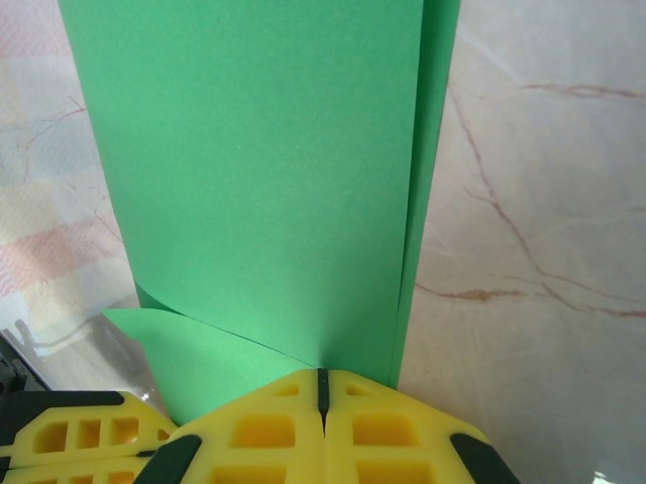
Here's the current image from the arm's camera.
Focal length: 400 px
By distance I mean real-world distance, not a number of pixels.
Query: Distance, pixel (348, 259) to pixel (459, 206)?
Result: About 0.9 in
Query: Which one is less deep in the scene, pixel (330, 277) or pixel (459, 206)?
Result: Pixel (459, 206)
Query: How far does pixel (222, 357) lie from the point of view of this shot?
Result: About 4.7 in
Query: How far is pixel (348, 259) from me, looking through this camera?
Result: About 3.0 in
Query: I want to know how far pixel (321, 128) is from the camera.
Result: About 2.7 in
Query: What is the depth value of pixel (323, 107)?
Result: About 2.6 in
